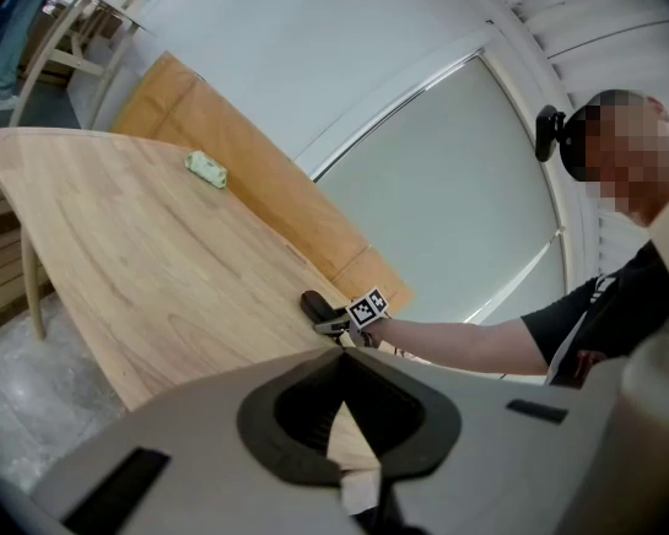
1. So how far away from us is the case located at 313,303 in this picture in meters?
Looks like 0.510 m.
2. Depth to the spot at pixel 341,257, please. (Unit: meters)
Depth: 0.871 m.
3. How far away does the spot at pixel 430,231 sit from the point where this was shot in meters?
Around 1.071 m.
